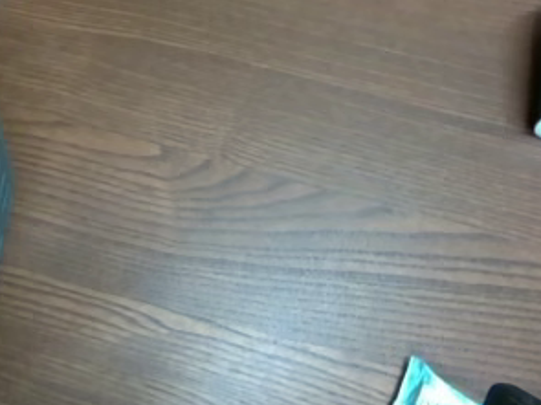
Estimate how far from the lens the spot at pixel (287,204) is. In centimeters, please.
47.8 centimeters.

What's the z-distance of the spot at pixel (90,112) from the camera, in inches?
18.3 inches.

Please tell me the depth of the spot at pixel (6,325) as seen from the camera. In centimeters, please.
40.9 centimeters.

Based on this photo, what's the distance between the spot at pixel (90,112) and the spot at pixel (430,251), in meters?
0.288 meters.

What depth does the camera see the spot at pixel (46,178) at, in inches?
17.4 inches.

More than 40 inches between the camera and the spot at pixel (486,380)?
No.

